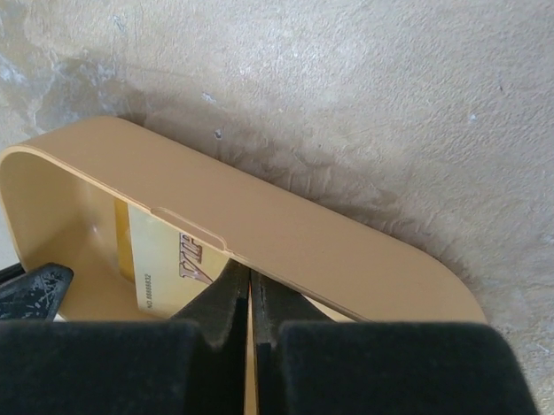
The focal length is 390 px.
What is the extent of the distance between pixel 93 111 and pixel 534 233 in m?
0.169

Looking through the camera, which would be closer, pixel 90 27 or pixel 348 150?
pixel 348 150

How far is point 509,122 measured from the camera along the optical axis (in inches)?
3.86

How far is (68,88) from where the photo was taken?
6.52 inches

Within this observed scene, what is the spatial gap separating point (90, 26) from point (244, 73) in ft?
0.225

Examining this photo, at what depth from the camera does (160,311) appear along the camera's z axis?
0.633ft

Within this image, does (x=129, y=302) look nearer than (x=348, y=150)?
No

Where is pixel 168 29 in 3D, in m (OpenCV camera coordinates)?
(-0.037, -0.060, 0.129)

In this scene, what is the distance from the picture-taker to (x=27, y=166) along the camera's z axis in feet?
0.497

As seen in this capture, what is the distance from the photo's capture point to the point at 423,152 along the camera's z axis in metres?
0.111

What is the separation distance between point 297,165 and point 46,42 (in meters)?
0.122

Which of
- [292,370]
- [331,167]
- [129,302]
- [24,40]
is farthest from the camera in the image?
[129,302]

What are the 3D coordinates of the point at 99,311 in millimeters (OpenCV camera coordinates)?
(-90, 53, 189)

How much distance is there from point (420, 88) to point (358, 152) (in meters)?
0.025

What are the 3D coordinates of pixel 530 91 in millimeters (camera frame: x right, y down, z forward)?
(59, -27, 93)

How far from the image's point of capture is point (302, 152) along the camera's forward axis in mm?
128

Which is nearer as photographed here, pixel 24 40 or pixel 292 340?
pixel 292 340

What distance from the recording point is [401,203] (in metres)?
0.121

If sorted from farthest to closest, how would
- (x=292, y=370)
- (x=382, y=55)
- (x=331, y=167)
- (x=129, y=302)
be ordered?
(x=129, y=302)
(x=331, y=167)
(x=382, y=55)
(x=292, y=370)

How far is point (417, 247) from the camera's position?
0.126 metres

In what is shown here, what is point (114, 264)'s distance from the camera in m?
0.203

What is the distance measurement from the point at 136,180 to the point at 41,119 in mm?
103

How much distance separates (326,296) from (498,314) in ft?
0.203
